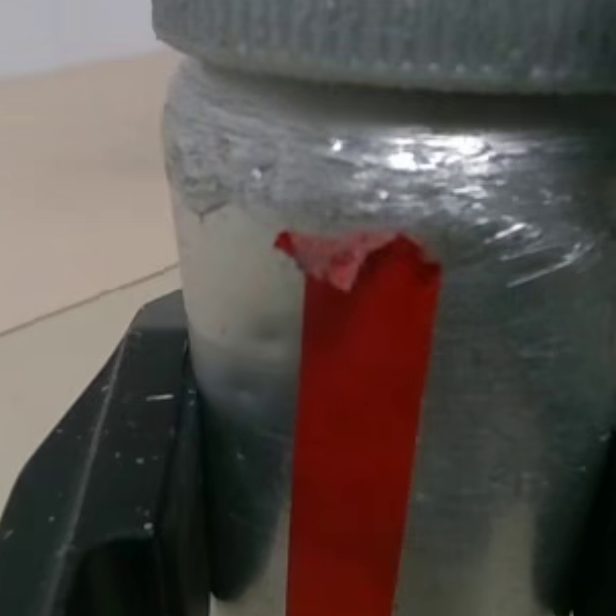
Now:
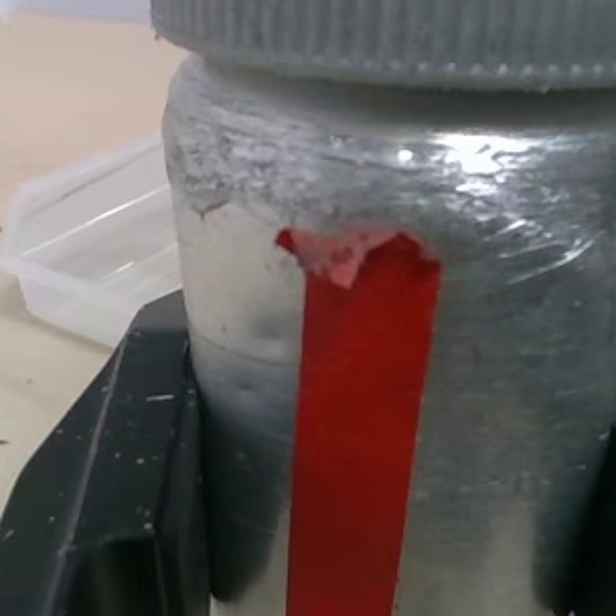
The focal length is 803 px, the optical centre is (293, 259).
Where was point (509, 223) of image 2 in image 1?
moved
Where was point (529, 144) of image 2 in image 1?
moved
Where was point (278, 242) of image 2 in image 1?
moved
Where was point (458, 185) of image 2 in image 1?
moved
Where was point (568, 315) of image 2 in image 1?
on the gripper
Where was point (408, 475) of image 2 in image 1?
on the gripper
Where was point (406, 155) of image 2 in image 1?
moved
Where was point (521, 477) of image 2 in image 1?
on the gripper
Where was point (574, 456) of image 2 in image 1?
on the gripper
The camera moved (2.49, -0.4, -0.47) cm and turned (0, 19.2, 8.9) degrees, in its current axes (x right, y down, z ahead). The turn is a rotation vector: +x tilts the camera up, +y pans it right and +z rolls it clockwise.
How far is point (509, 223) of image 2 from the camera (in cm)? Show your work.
Match in image 1: it moved, so can't triangulate
Estimated depth ≈ 5.7 cm
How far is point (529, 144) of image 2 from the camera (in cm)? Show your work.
Match in image 1: it moved, so can't triangulate
Estimated depth ≈ 5.7 cm
